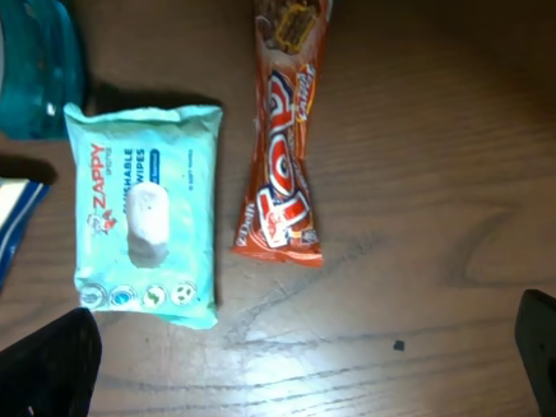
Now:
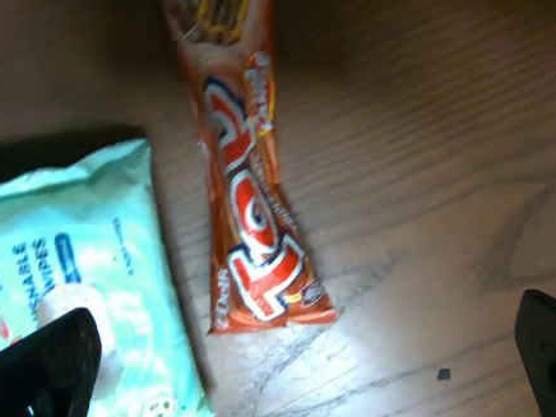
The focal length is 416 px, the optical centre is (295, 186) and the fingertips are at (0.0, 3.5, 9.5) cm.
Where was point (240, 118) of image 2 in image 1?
[287, 101]
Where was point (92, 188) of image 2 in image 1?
[180, 127]
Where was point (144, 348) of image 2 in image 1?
[185, 244]
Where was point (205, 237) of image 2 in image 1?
[241, 186]
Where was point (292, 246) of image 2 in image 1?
[302, 200]
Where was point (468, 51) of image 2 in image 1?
[455, 97]
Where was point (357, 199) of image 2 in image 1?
[357, 187]
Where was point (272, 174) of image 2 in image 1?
[299, 150]
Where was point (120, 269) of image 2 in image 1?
[184, 184]
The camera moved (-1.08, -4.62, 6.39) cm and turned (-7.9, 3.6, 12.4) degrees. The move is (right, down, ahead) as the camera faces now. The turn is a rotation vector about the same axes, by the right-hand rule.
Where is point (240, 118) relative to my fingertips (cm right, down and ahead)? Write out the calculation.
In image 1: (287, 101)
Lens distortion: small
Without the rotation = (287, 101) rotated by (7.9, -3.6, -12.4) degrees = (235, 46)
Shift in y = 46 - 118 = -72 px
Pixels from centre = 46 - 186 = -140 px
Depth = (focal length * move down - pixels from centre * move ahead) / shift = (416 * (-4.62) - (-140) * 6.39) / (-72) = (-1921.92 - (-894.6)) / (-72) = -1027.32 / (-72) = 14.3 cm
Right of the camera = (x - centre x) * depth / focal length = (240 - 295) * 14.3 / 416 = -1.9 cm
Down from the camera = (y - centre y) * depth / focal length = (118 - 186) * 14.3 / 416 = -2.3 cm
From the fingertips = (right, down, depth) - fingertips = (-1.9, -2.3, 14.3) - (0.0, 3.5, 9.5) = (-1.9, -5.8, 4.8) cm
Between the fingers? no
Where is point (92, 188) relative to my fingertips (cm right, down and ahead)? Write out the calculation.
In image 1: (180, 127)
Lens distortion: small
Without the rotation = (180, 127) rotated by (7.9, -3.6, -12.4) degrees = (131, 96)
Shift in y = 96 - 188 = -92 px
Pixels from centre = 96 - 186 = -90 px
Depth = (focal length * move down - pixels from centre * move ahead) / shift = (416 * (-4.62) - (-90) * 6.39) / (-92) = (-1921.92 - (-575.1)) / (-92) = -1346.82 / (-92) = 14.6 cm
Right of the camera = (x - centre x) * depth / focal length = (92 - 295) * 14.6 / 416 = -7.1 cm
Down from the camera = (y - centre y) * depth / focal length = (188 - 186) * 14.6 / 416 = 0.1 cm
From the fingertips = (right, down, depth) - fingertips = (-7.1, 0.1, 14.6) - (0.0, 3.5, 9.5) = (-7.1, -3.4, 5.1) cm
Between the fingers? no
